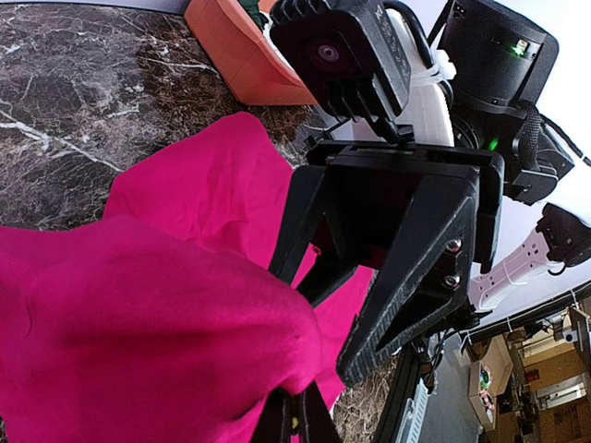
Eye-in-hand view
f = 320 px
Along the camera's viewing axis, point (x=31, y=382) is 0.115 m out.
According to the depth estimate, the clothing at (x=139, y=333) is 0.117 m from the camera.
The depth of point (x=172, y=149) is 0.302 m.
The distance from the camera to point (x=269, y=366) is 0.088 m.
